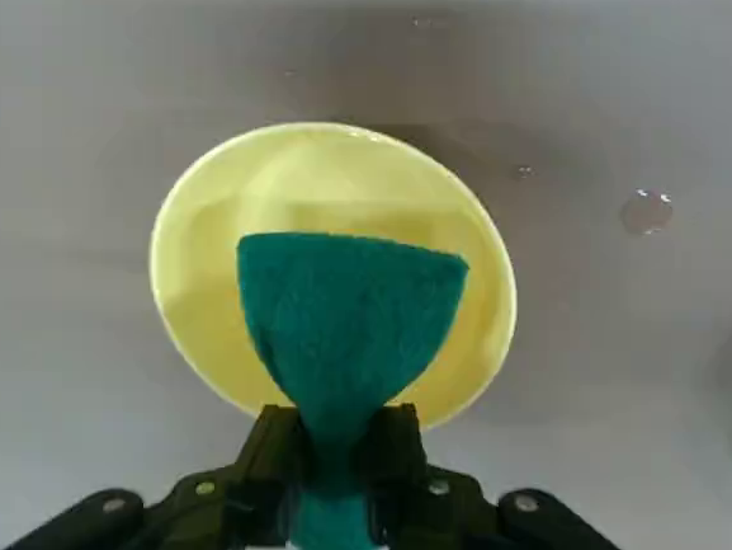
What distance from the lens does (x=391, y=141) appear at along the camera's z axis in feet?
0.425

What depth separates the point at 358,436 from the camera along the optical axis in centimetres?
13.0

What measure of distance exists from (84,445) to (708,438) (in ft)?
1.072

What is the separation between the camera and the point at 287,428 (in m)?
0.127

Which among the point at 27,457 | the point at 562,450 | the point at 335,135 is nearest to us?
the point at 335,135

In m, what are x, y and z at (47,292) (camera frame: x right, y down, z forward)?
(-0.152, 0.008, 0.233)

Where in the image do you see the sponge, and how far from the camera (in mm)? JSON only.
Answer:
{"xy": [340, 306], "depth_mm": 124}

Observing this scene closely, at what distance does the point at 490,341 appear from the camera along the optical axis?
6.41 inches

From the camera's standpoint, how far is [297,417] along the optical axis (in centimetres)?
13.3

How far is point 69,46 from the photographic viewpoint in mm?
176

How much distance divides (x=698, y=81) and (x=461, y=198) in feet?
0.289

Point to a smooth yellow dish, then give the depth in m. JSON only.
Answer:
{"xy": [201, 271], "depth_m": 0.177}

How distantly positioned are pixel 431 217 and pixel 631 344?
0.330ft

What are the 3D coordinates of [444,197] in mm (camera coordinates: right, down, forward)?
(28, -28, 174)

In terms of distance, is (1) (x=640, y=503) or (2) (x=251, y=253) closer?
(2) (x=251, y=253)

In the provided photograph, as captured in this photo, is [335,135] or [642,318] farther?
[642,318]

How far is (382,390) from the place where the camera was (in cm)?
12.9

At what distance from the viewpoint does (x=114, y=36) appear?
0.566ft

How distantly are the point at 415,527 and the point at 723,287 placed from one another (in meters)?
0.164
